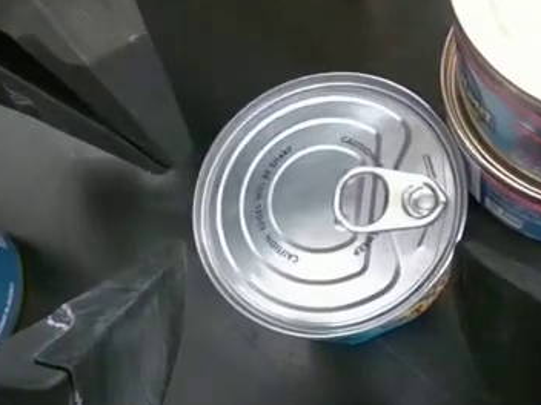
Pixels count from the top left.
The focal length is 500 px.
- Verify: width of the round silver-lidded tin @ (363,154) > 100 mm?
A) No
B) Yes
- A)
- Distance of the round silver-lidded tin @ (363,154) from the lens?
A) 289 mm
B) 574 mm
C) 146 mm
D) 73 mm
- C)
